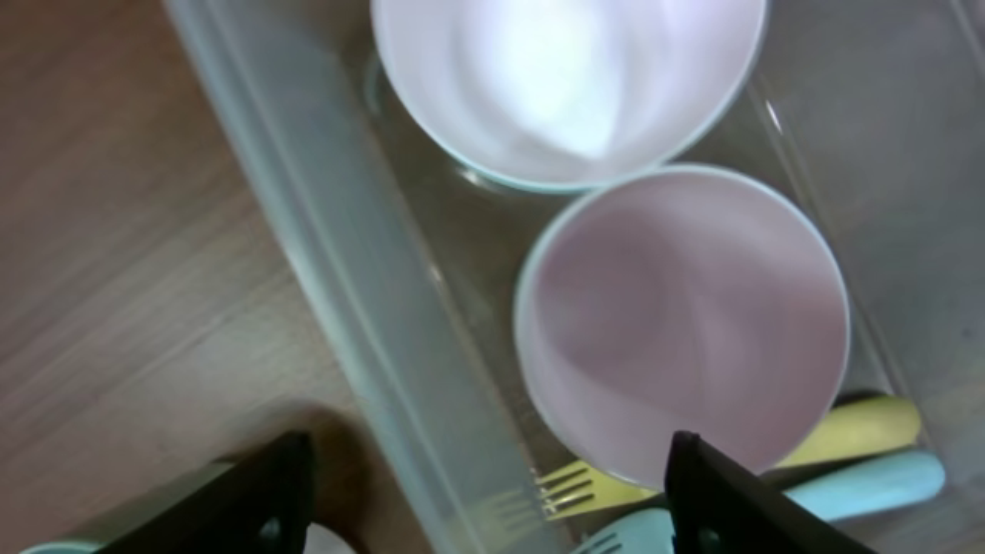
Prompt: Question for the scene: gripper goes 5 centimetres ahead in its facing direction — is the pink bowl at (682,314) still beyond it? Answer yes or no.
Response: yes

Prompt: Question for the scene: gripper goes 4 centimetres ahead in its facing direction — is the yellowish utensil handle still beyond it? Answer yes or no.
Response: yes

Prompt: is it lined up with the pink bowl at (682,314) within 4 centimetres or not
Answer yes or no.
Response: no

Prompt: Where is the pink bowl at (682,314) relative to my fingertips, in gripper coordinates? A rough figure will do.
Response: right by 8 centimetres, down by 3 centimetres, forward by 11 centimetres

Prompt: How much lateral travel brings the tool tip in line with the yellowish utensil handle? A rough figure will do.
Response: right by 16 centimetres

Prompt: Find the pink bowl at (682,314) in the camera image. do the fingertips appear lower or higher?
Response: lower

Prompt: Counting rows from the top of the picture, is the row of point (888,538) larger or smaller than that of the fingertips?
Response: larger

